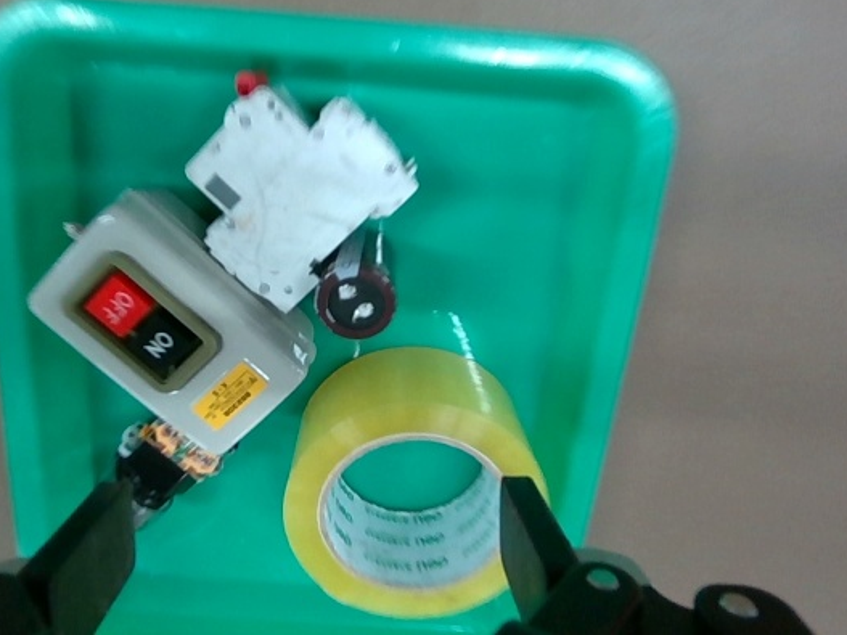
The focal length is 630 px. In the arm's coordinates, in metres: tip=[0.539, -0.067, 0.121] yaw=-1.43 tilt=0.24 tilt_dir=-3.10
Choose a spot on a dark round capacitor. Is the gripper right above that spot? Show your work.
Dark round capacitor: pixel (355, 301)
Going straight down, the gripper lands at: (342, 304)
Error right in the picture ≈ 0.008 m
Error up in the picture ≈ 0.022 m
Picture right, in the arm's axes = (cos(yaw), sin(yaw)) = (cos(-1.43), sin(-1.43)) = (0.140, -0.990)
Picture up, in the arm's axes = (-sin(yaw), cos(yaw)) = (0.990, 0.140)
Move = error right · picture right + error up · picture up = 0.008 · (0.140, -0.990) + 0.022 · (0.990, 0.140) = (0.023, -0.005) m
New position = tip + move = (0.539, -0.067) + (0.023, -0.005) = (0.562, -0.072) m
Distance to move = √(0.023² + (-0.005)²) = 0.024 m
Lined up (within 0.02 m)? 0.024 ≥ 0.02, so no
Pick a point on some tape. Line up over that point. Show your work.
Tape: pixel (397, 563)
Going straight down, the gripper lands at: (342, 304)
Error right in the picture ≈ 0.025 m
Error up in the picture ≈ -0.116 m
Picture right, in the arm's axes = (cos(yaw), sin(yaw)) = (cos(-1.43), sin(-1.43)) = (0.140, -0.990)
Picture up, in the arm's axes = (-sin(yaw), cos(yaw)) = (0.990, 0.140)
Move = error right · picture right + error up · picture up = 0.025 · (0.140, -0.990) + (-0.116) · (0.990, 0.140) = (-0.111, -0.041) m
New position = tip + move = (0.539, -0.067) + (-0.111, -0.041) = (0.428, -0.108) m
Distance to move = √((-0.111)² + (-0.041)²) = 0.118 m
Lined up before moving (within 0.02 m)? 0.118 ≥ 0.02, so no
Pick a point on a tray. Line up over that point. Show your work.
Tray: pixel (540, 135)
Going straight down, the gripper lands at: (342, 304)
Error right in the picture ≈ 0.084 m
Error up in the picture ≈ 0.075 m
Picture right, in the arm's axes = (cos(yaw), sin(yaw)) = (cos(-1.43), sin(-1.43)) = (0.140, -0.990)
Picture up, in the arm's axes = (-sin(yaw), cos(yaw)) = (0.990, 0.140)
Move = error right · picture right + error up · picture up = 0.084 · (0.140, -0.990) + 0.075 · (0.990, 0.140) = (0.086, -0.073) m
New position = tip + move = (0.539, -0.067) + (0.086, -0.073) = (0.625, -0.140) m
Distance to move = √(0.086² + (-0.073)²) = 0.113 m
Lined up before moving (within 0.02 m)? 0.113 ≥ 0.02, so no
